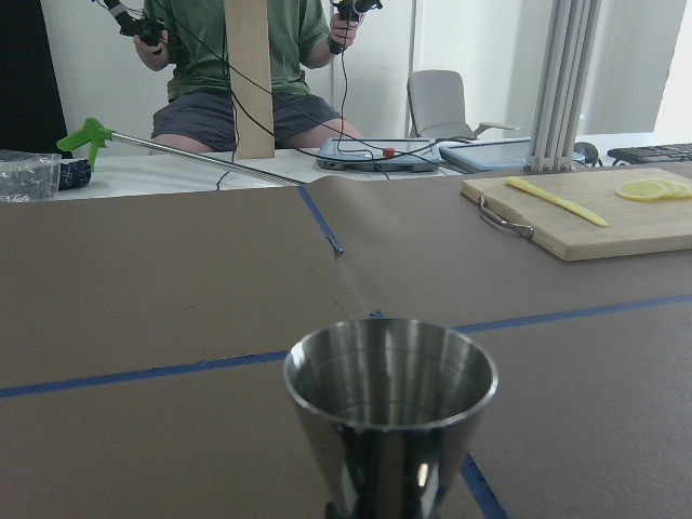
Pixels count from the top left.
**The spot at pixel column 180, row 355 — depth? Roughly is fine.**
around 0.35 metres

**What's the distance to the spot at pixel column 322, row 28 from the camera position? Roughly is fine.**
around 1.64 metres

**Looking at this photo, would you say the spot at pixel column 160, row 438 is nearer to the camera than the spot at pixel column 242, row 170? Answer yes or no.**
yes

**How far is the spot at pixel column 258, row 81 from where the picture was taken? Roughly is fine.**
around 1.21 metres

**In this picture, how far from the camera is the spot at pixel column 496, row 256? Roughly is fine.**
around 0.51 metres

**How far is it from the spot at pixel column 242, row 170 over to the spot at pixel column 160, row 438? Roughly is fine.**
around 0.80 metres

